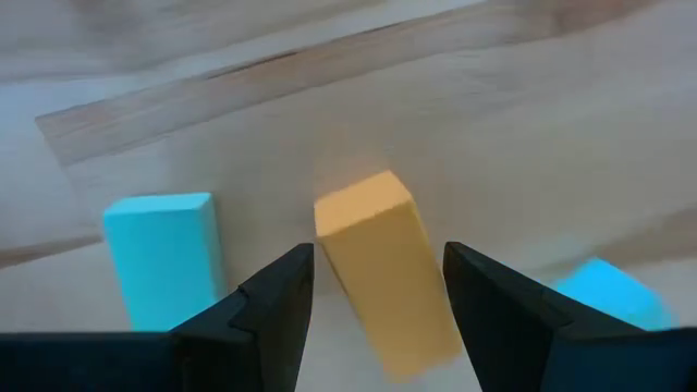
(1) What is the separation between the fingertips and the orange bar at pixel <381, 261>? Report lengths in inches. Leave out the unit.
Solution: 0.3
